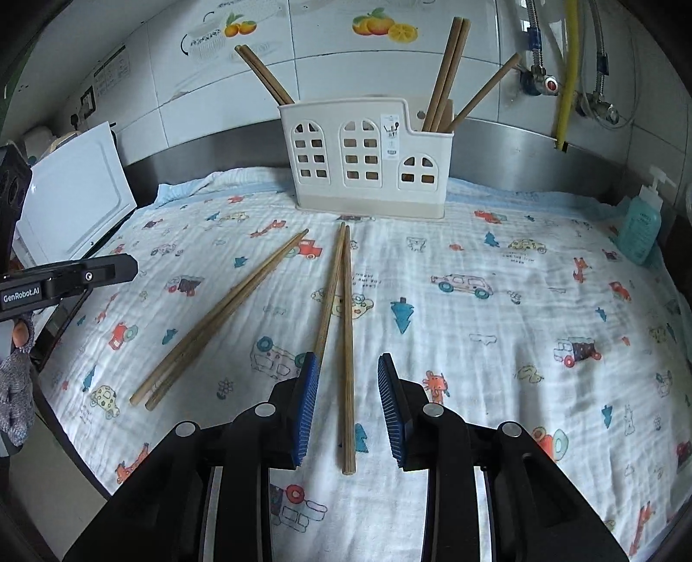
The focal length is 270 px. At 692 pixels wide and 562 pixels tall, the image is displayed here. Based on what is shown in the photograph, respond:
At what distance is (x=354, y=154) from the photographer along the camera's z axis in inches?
10.28

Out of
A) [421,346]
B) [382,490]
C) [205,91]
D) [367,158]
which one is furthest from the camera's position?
[205,91]

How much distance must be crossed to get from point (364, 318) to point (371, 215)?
0.159 metres

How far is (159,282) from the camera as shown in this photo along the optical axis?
25.6 centimetres

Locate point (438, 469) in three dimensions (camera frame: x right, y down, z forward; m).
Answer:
(0.024, 0.044, 0.054)

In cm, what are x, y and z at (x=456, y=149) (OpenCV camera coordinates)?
(17.6, -22.9, 35.1)

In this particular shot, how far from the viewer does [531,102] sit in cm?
26.9

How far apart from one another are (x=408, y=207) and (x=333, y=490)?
283 mm

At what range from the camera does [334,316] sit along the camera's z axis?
0.663ft

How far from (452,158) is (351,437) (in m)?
0.412

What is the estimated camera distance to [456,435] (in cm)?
6.5

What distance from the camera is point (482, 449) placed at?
0.064m

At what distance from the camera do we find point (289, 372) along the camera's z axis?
0.562 ft

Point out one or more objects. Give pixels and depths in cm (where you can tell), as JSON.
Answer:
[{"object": "teal soap bottle", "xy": [643, 225]}, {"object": "white board", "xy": [74, 194]}, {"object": "cream utensil holder", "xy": [367, 164], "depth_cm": 26.6}]

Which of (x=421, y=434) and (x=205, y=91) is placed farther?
(x=205, y=91)

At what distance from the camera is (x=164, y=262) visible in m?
0.284

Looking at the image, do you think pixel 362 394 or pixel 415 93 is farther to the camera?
pixel 415 93

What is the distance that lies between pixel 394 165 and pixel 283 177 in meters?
0.229
